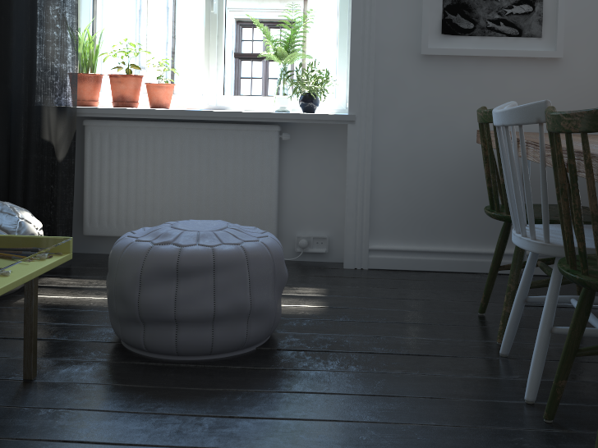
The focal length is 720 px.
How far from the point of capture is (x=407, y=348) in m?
2.49

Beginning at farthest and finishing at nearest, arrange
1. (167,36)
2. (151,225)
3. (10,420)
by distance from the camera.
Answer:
(167,36) > (151,225) > (10,420)

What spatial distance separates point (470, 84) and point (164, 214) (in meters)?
1.67

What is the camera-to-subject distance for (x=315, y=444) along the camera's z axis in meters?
1.81

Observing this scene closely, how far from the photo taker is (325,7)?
3.95 metres

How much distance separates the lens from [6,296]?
10.0 feet

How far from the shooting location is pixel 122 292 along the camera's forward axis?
2.34m

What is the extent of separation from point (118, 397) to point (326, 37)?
2.51 m

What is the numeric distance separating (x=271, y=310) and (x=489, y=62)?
1.80 meters

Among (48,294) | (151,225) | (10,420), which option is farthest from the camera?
(151,225)

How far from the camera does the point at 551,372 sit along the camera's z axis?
2.29 metres

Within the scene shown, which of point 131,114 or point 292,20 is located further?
point 292,20

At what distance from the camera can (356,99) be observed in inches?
138

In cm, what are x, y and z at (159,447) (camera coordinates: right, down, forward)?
(-32, 52, 179)

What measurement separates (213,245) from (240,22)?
2.06 metres

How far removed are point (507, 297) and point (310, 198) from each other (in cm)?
144

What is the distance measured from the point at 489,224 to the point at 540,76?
0.77 m

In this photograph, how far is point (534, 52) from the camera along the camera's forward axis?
339cm

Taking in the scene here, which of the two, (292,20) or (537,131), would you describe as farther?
(292,20)

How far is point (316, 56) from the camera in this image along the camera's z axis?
157 inches

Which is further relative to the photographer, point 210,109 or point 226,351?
point 210,109

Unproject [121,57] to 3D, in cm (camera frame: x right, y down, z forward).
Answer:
(-95, -89, 383)

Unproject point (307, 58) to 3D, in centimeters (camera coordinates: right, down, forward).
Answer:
(5, -93, 401)
